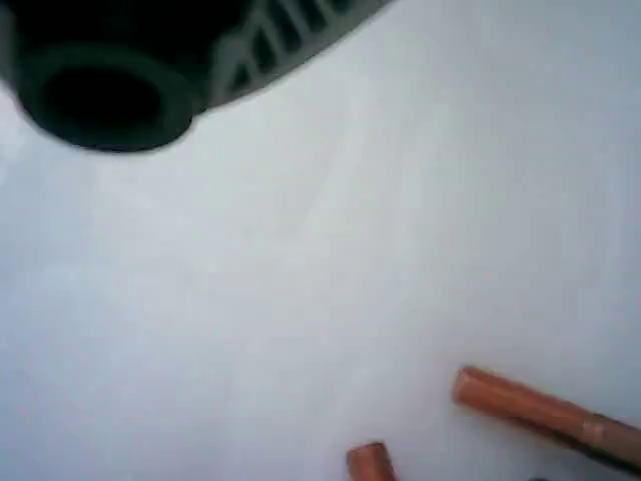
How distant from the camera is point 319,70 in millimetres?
204

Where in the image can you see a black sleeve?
(99, 96)
